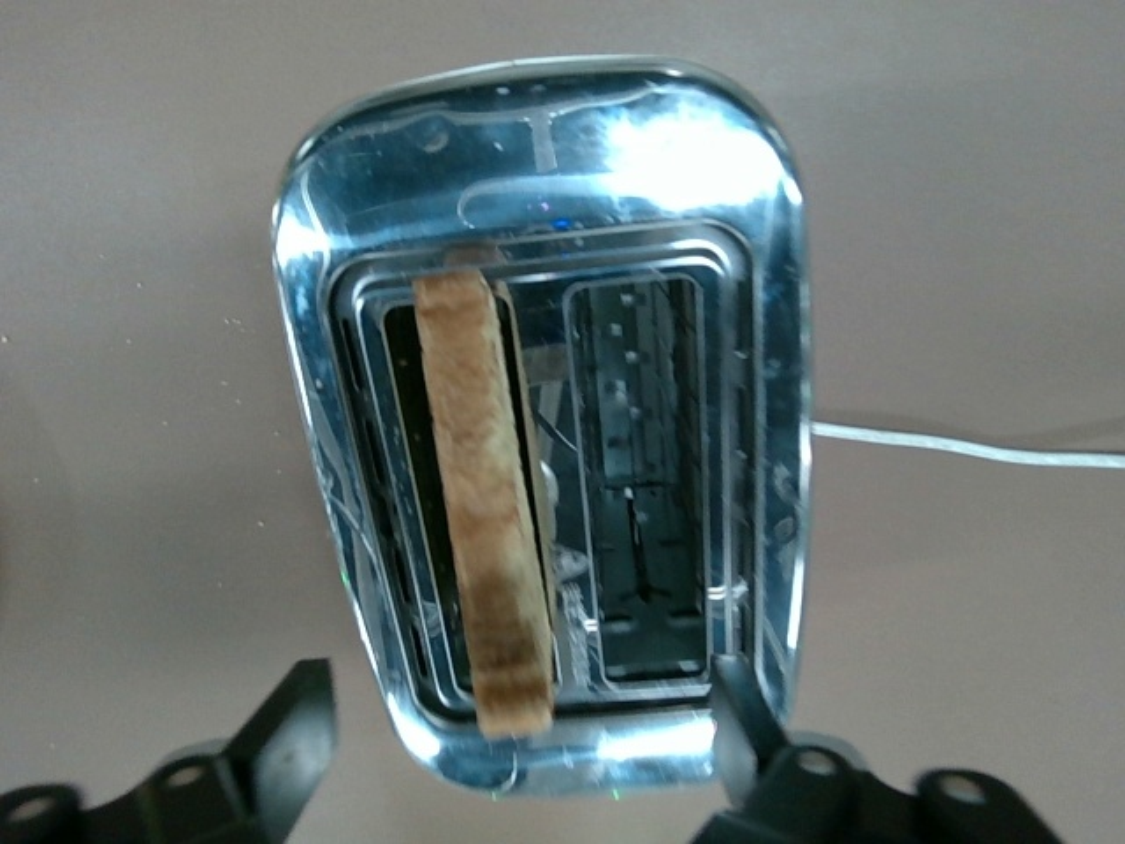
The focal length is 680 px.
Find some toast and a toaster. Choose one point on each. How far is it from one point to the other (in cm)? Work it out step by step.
Toast: at (482, 526), depth ≈ 16.9 cm
Toaster: at (544, 143), depth ≈ 17.3 cm
Difference across the image ≈ 9.8 cm
Depth difference = 17.3 − 16.9 = 0.4 cm
Total distance = √(difference across the image² + depth difference²) = √(9.8² + 0.4²) = 9.8 cm
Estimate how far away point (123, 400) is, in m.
0.393
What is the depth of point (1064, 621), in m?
0.436
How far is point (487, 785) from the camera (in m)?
0.235
